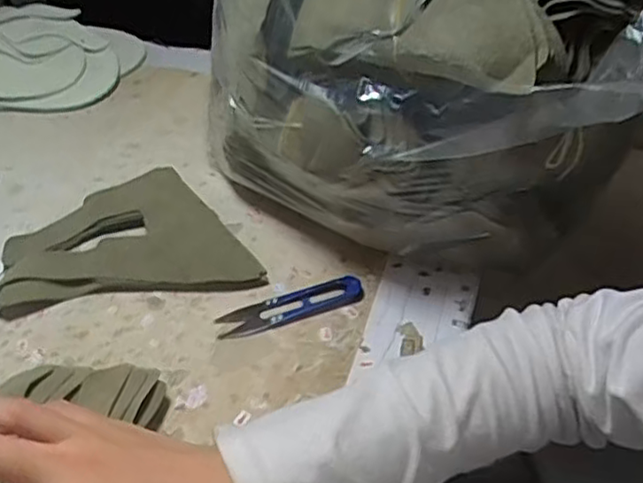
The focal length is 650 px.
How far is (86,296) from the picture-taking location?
0.478 meters

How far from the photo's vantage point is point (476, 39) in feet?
1.121

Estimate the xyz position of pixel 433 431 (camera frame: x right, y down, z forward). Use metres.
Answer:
(0.056, 0.095, 0.333)

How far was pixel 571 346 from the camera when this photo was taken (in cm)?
35.5

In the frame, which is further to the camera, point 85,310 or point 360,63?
point 85,310

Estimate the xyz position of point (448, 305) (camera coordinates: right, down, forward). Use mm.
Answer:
(88, 44, 462)

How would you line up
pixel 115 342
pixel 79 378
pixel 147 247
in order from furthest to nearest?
1. pixel 147 247
2. pixel 115 342
3. pixel 79 378

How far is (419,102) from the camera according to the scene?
0.347 meters

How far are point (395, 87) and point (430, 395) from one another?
0.164 m

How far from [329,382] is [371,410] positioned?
9.3 centimetres

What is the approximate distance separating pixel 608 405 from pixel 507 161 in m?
0.139

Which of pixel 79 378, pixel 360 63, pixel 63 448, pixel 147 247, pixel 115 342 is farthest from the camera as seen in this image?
pixel 147 247

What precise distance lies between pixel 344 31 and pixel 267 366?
216 mm

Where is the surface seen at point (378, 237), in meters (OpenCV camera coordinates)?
(0.039, -0.002, 0.450)

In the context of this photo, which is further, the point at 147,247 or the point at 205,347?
the point at 147,247

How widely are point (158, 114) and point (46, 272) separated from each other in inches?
8.90

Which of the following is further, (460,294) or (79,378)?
(460,294)

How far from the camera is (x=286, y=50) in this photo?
1.253ft

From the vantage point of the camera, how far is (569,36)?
36.6cm

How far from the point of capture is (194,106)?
0.622m

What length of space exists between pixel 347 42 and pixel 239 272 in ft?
0.632

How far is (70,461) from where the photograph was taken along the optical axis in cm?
28.5

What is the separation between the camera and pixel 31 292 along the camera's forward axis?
46.5 cm
